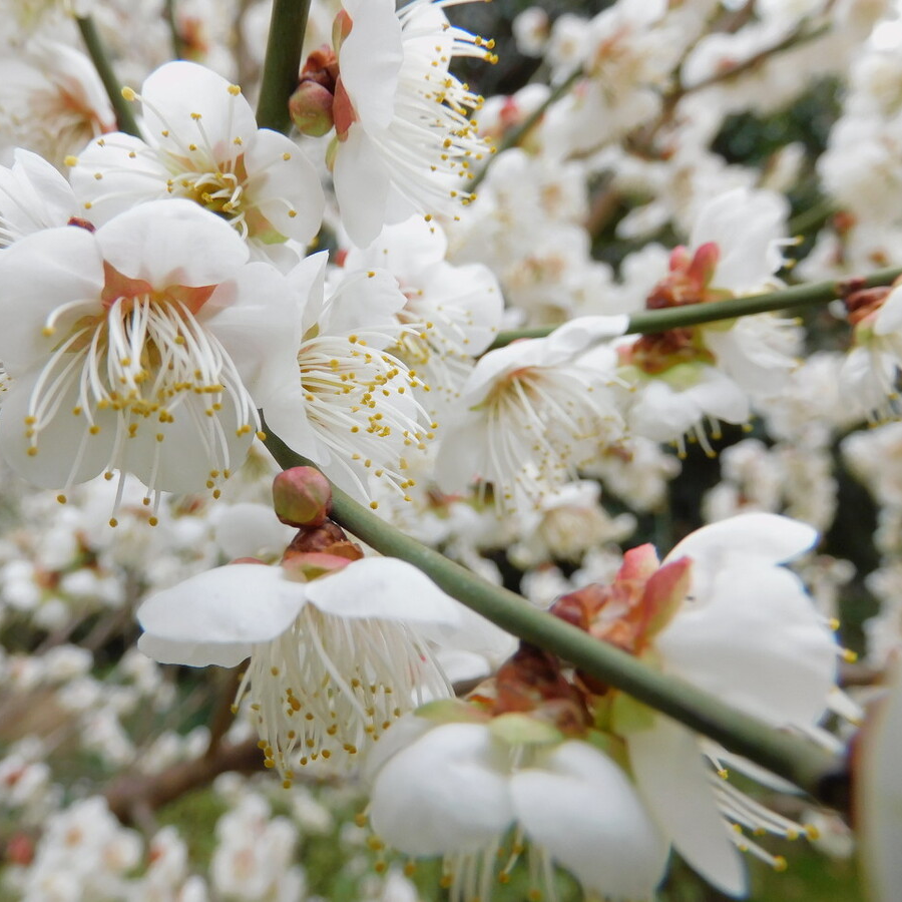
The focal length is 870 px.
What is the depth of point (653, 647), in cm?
6.3
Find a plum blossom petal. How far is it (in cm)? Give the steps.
Pixel: (754, 643)
Opposite edges: (682, 607), (833, 687)
Size in the image = √((833 − 682)² + (687 − 607)²) = 171 px
True size ≈ 1.2 cm
Distance = focal length × true size / size in the image = 870 × 1.2 / 171 = 6.1 cm
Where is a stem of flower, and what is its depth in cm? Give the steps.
Pixel: (591, 649)
Opposite edges: (265, 443), (832, 784)
Size in the image = √((832 − 265)² + (784 − 443)²) = 662 px
True size ≈ 4.3 cm
Distance = focal length × true size / size in the image = 870 × 4.3 / 662 = 5.7 cm
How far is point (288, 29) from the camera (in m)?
0.08
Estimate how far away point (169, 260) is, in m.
0.07
